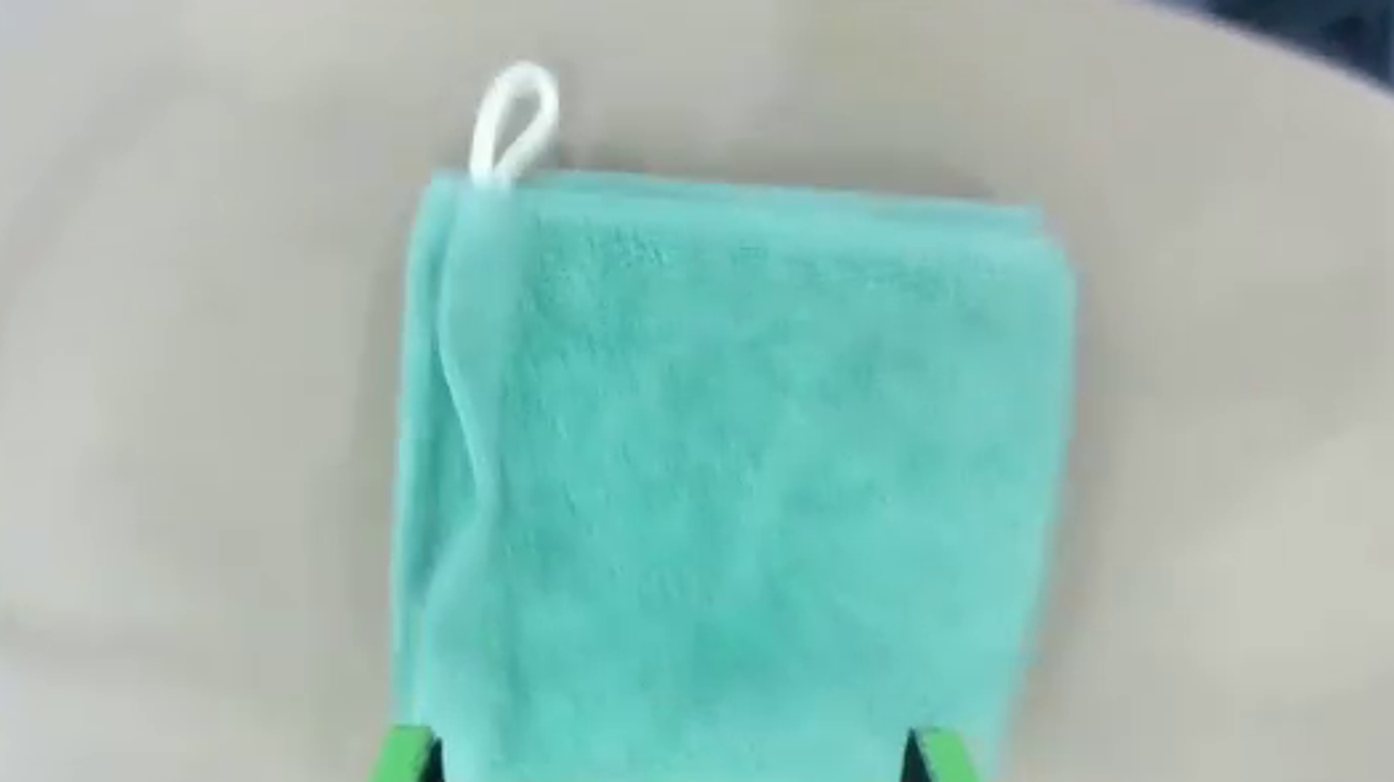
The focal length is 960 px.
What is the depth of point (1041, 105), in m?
0.234
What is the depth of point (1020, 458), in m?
0.239
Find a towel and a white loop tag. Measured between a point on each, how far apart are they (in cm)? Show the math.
Towel: pixel (730, 466), depth ≈ 24.3 cm
White loop tag: pixel (522, 81), depth ≈ 24.0 cm
Difference in the image plane ≈ 11.7 cm
Depth difference = 24.3 - 24.0 = 0.3 cm
Straight-line distance = sqrt(difference in the image plane^2 + depth difference^2) = sqrt(11.7^2 + 0.3^2) = 11.7 cm
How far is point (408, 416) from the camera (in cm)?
25.1
